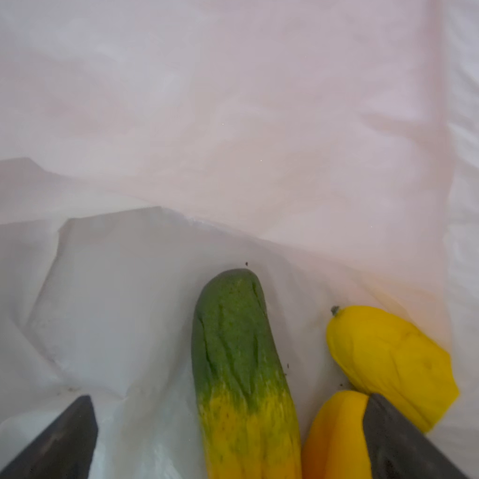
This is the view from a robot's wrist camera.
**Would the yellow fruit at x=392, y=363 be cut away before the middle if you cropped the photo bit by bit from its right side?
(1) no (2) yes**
(2) yes

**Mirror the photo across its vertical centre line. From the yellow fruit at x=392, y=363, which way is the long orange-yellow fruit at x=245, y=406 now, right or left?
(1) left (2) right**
(2) right

